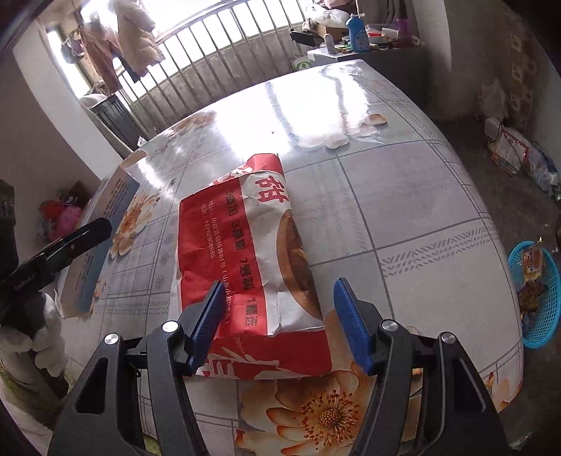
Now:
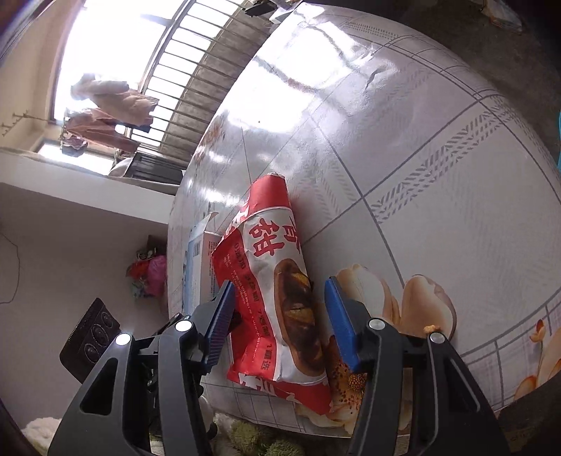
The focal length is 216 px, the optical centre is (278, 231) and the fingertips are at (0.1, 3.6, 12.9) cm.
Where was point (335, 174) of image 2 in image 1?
[350, 220]
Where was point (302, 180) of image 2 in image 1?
[312, 209]
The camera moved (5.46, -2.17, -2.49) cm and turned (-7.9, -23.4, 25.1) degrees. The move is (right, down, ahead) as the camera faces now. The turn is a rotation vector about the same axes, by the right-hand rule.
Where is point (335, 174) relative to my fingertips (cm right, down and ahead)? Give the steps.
In image 1: (350, 220)
Lens distortion: small
Corrected for the turn = (350, 220) rotated by (7.9, 23.4, -25.1) degrees = (448, 122)
Parallax in x = 448 - 335 = 113 px
Pixels from centre = 448 - 278 = 170 px
Depth = (focal length * move right - pixels from centre * move ahead) / parallax = (216 * 5.46 - 170 * (-2.49)) / 113 = (1179.36 - (-423.3)) / 113 = 1602.66 / 113 = 14.2 cm
Right of the camera ≈ 3.9 cm
Down from the camera ≈ -3.9 cm
Offset = (right, down, depth) - fingertips = (3.9, -3.9, 14.2) - (0.1, 3.6, 12.9) = (3.8, -7.5, 1.3) cm
Between the fingers? no
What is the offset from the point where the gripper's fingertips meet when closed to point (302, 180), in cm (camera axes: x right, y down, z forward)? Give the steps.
In image 1: (312, 209)
Lens distortion: small
Corrected for the turn = (312, 209) rotated by (7.9, 23.4, -25.1) degrees = (391, 136)
Parallax in x = 391 - 302 = 89 px
Pixels from centre = 391 - 278 = 113 px
Depth = (focal length * move right - pixels from centre * move ahead) / parallax = (216 * 5.46 - 113 * (-2.49)) / 89 = (1179.36 - (-281.37)) / 89 = 1460.73 / 89 = 16.4 cm
Right of the camera = (x - centre x) * depth / focal length = (302 - 278) * 16.4 / 216 = 1.8 cm
Down from the camera = (y - centre y) * depth / focal length = (180 - 231) * 16.4 / 216 = -3.9 cm
Offset = (right, down, depth) - fingertips = (1.8, -3.9, 16.4) - (0.1, 3.6, 12.9) = (1.7, -7.5, 3.5) cm
Between the fingers? no
